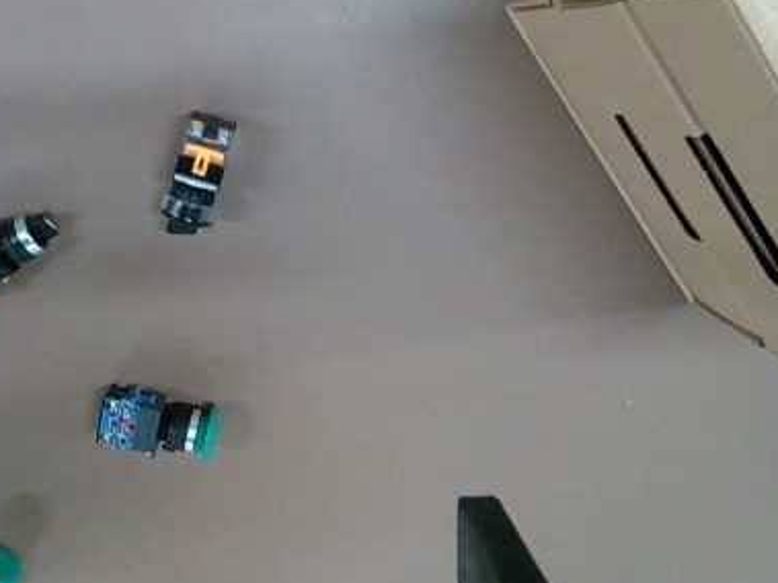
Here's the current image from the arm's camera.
The cardboard box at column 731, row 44 closer than 20 in to the fingertips? Reply YES or NO.
YES
